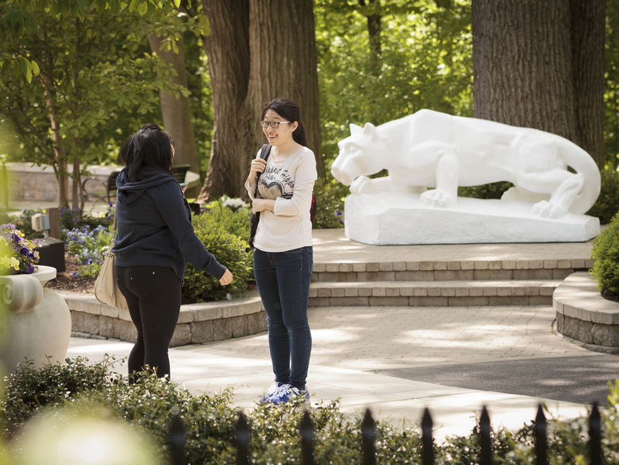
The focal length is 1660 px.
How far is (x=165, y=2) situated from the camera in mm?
10852

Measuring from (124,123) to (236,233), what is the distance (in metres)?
27.2

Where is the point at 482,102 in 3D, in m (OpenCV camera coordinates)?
(2.71, -2.03, 26.11)

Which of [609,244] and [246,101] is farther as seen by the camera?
[246,101]

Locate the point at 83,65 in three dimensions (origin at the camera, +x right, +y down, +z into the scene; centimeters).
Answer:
(-331, -244, 2431)

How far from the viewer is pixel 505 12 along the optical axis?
25.0 metres

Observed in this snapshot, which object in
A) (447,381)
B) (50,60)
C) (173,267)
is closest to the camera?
(173,267)

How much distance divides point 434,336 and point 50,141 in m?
11.4

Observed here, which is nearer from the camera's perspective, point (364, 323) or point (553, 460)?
point (553, 460)

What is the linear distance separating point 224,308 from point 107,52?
10455 millimetres

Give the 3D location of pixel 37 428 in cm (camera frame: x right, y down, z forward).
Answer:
(-121, 87, 739)

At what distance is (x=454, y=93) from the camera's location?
42.7m

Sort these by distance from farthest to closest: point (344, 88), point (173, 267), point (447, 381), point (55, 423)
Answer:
point (344, 88), point (447, 381), point (173, 267), point (55, 423)

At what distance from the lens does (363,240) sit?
73.4 ft

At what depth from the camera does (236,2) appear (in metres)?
29.8

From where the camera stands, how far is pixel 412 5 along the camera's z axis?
45.4 m

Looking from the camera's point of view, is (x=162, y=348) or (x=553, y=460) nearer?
(x=553, y=460)

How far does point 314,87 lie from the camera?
1092 inches

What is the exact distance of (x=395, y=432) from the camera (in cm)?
661

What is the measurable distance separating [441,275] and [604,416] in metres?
13.1

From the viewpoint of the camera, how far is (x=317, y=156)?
92.5 feet

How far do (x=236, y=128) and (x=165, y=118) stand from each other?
8.08 m

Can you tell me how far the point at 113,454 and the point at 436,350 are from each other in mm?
8451
